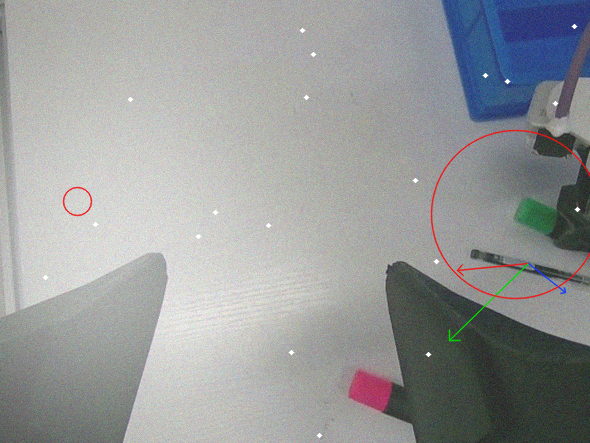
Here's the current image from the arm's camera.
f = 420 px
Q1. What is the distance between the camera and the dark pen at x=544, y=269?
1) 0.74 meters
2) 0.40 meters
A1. 2) 0.40 meters

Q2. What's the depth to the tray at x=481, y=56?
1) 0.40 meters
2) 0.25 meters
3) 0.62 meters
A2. 1) 0.40 meters

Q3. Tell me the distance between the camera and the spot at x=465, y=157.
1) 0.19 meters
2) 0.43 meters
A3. 2) 0.43 meters

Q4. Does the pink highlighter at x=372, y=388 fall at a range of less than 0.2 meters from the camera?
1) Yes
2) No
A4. 2) No

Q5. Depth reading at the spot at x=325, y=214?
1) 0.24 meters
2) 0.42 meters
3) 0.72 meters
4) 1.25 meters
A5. 2) 0.42 meters

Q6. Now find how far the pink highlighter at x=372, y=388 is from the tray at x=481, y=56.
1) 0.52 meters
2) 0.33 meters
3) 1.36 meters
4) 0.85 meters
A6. 2) 0.33 meters

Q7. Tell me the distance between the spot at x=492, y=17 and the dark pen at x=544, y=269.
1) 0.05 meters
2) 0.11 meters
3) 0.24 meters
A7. 3) 0.24 meters

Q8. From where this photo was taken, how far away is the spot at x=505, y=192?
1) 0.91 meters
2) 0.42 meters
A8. 2) 0.42 meters

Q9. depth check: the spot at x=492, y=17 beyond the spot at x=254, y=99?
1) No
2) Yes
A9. 1) No

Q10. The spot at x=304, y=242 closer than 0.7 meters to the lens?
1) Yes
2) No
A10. 1) Yes

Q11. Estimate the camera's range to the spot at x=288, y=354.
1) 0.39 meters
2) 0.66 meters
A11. 1) 0.39 meters

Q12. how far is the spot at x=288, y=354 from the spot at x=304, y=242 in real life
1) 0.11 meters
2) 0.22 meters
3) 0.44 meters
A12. 1) 0.11 meters

